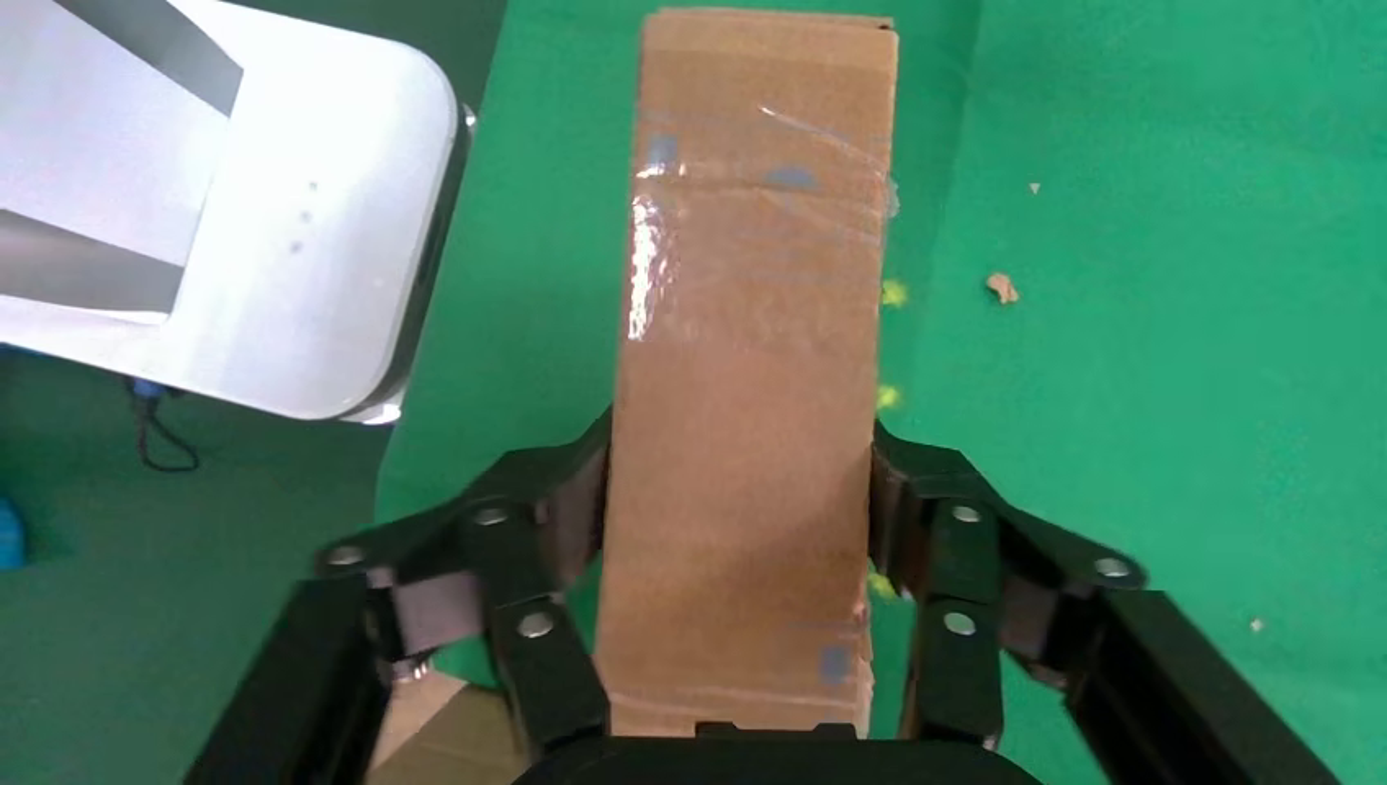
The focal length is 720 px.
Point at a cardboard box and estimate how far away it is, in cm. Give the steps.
Position in the image: (735, 645)
Opposite edges: (619, 369), (874, 380)
Span in the image = √((874 − 619)² + (380 − 369)²) = 255 px
Physical span ≈ 4.9 cm
Distance from the camera = focal length × physical span ÷ span in the image = 720 × 4.9 ÷ 255 = 13.8 cm
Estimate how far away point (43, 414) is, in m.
1.24
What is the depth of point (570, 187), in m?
0.40
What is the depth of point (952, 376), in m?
0.38
